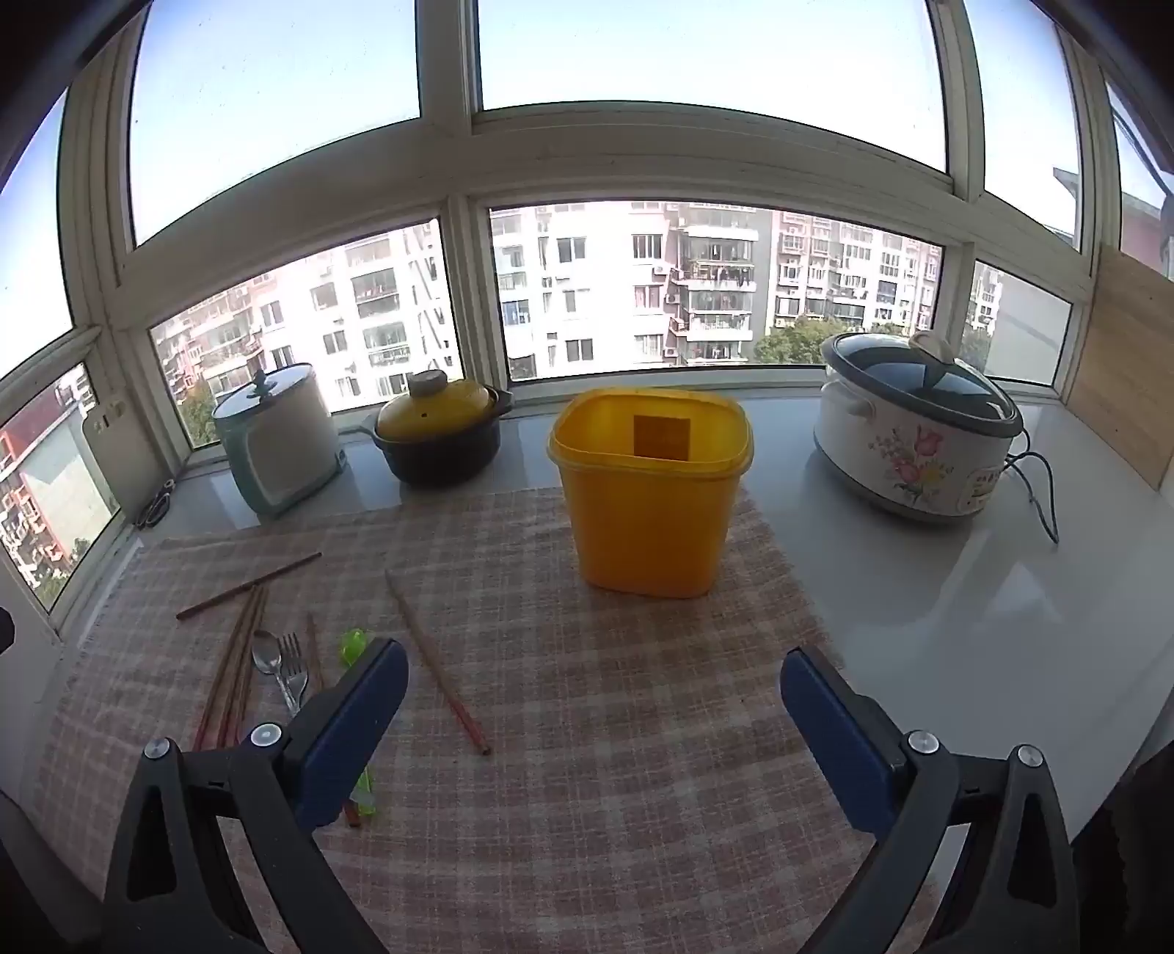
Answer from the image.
Query: Which side, right or left, should the arm veer to deliberately nudge the flowered cooker?
Result: right
Query: Is it true that the flowered cooker is anywhere but the left half of the image?
Result: yes
